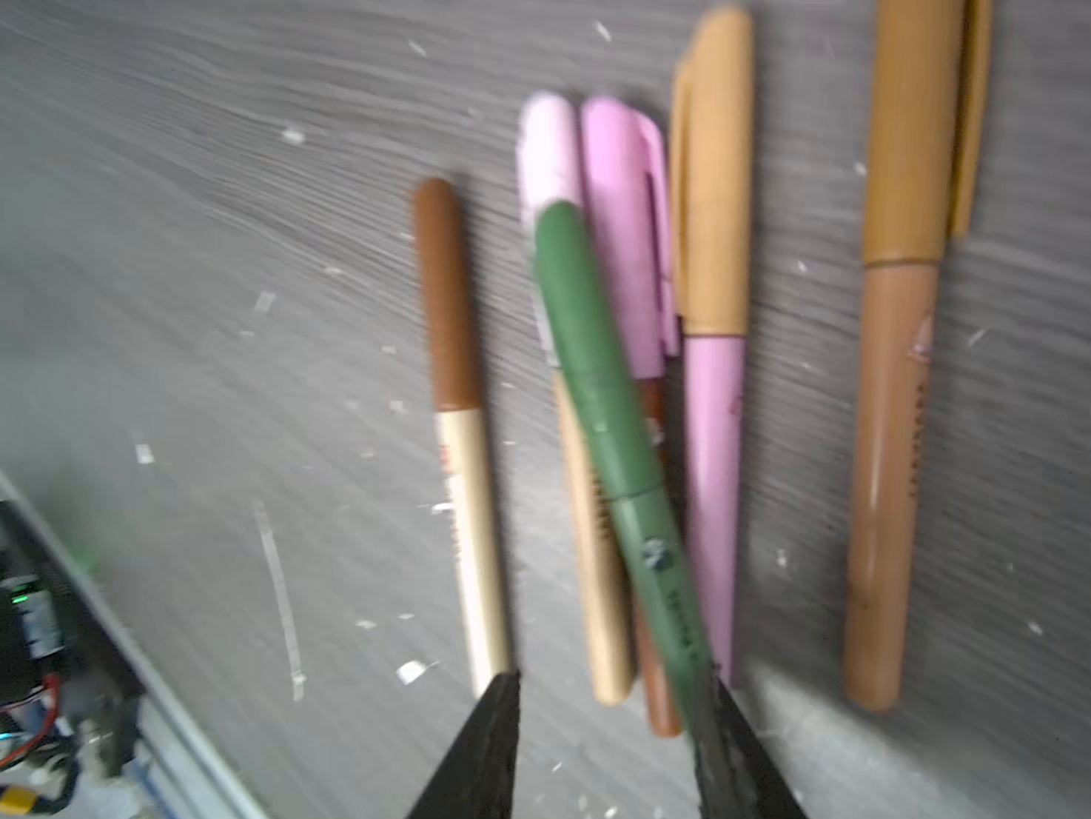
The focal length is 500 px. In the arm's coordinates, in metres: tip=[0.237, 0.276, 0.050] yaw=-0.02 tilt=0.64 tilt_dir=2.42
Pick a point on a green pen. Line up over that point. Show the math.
Green pen: at (622, 458)
Where the gripper would land: (653, 641)
Gap right in the picture ≈ -0.002 m
Gap up in the picture ≈ 0.041 m
Picture right, in the arm's axes = (cos(yaw), sin(yaw)) = (cos(-0.02), sin(-0.02)) = (1.000, -0.020)
Picture up, in the arm's axes = (-sin(yaw), cos(yaw)) = (0.020, 1.000)
Move = gap right · picture right + gap up · picture up = -0.002 · (1.000, -0.020) + 0.041 · (0.020, 1.000) = (-0.001, 0.041) m
Target = tip + move = (0.237, 0.276) + (-0.001, 0.041) = (0.236, 0.317) m
Length of the move = √((-0.001)² + 0.041²) = 0.041 m
Lined up already (within 0.02 m)? 0.041 ≥ 0.02, so no
